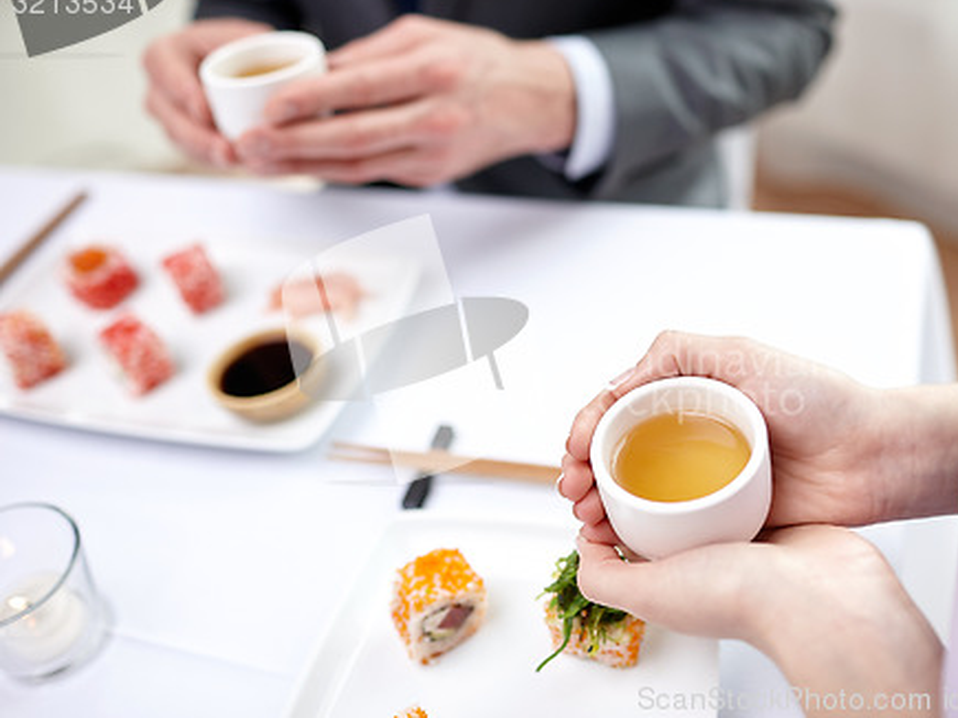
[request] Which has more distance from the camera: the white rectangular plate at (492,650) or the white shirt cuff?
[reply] The white shirt cuff.
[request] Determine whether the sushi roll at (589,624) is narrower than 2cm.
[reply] No.
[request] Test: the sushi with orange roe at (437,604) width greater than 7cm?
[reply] No.
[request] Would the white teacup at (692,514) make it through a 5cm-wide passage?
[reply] No.
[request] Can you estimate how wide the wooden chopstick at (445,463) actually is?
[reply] Roughly 0.9cm.
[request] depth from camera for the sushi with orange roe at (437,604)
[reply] Roughly 61.5cm.
